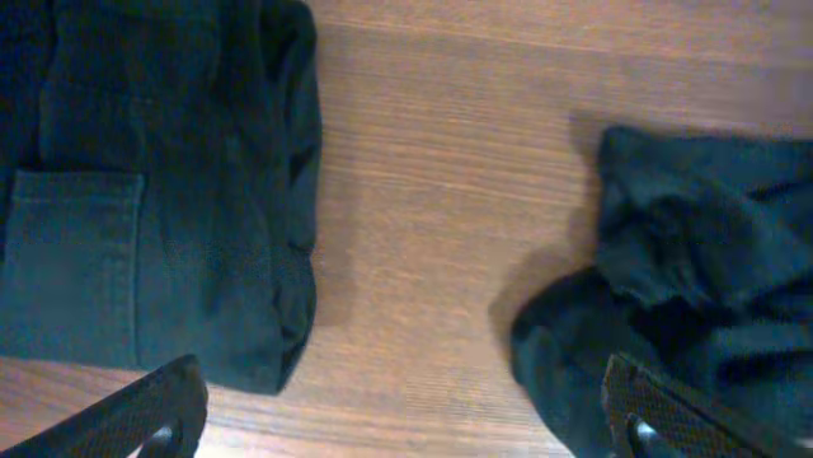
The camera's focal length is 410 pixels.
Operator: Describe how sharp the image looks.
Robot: The image is soft and somewhat blurry, with little fine detail.
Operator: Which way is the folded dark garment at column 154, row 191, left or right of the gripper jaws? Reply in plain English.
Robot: I'm going with left.
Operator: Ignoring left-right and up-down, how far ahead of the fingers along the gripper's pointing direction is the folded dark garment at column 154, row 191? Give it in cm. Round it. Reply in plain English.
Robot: Close to 10cm.
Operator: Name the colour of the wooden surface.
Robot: Brown
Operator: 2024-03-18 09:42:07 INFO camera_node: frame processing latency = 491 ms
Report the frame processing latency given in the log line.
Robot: The frame processing latency is 491 ms.
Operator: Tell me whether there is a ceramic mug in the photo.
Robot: No, there is no ceramic mug in view.
